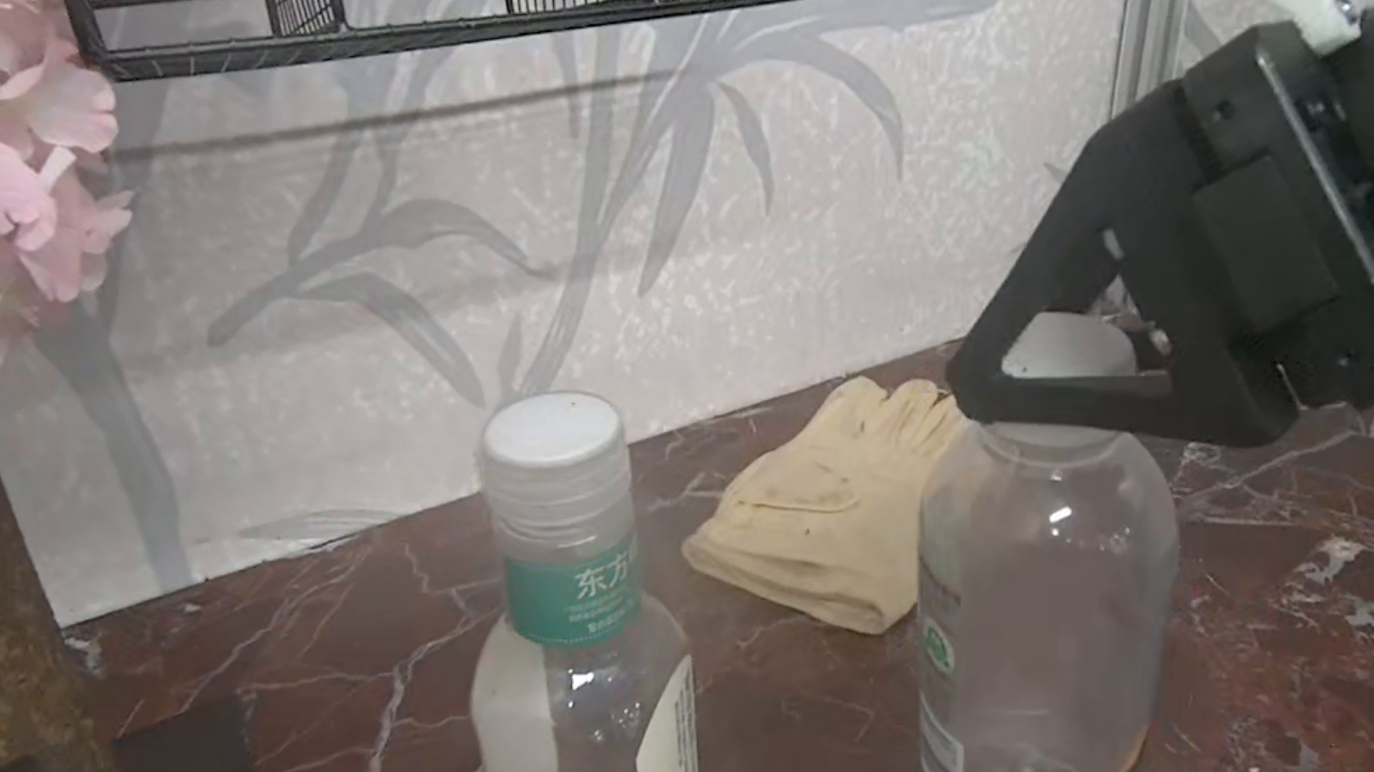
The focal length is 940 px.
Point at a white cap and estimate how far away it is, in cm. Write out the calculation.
Pixel: (556, 476)
Edges: (481, 477), (627, 454)
Size in pixels = √((627 - 481)² + (477 - 454)²) = 148 px
Real size ≈ 4.0 cm
Distance = focal length × real size / size in pixels = 940 × 4.0 / 148 = 25.4 cm
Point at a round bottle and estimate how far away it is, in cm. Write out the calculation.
Pixel: (1050, 511)
Edges: (919, 638), (1161, 642)
Size in pixels = √((1161 - 919)² + (642 - 638)²) = 242 px
Real size ≈ 6.8 cm
Distance = focal length × real size / size in pixels = 940 × 6.8 / 242 = 26.4 cm
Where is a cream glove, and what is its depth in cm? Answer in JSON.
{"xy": [808, 533], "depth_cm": 55.9}
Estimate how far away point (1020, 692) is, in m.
0.28
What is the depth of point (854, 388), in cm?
70.2
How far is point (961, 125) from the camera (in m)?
0.77
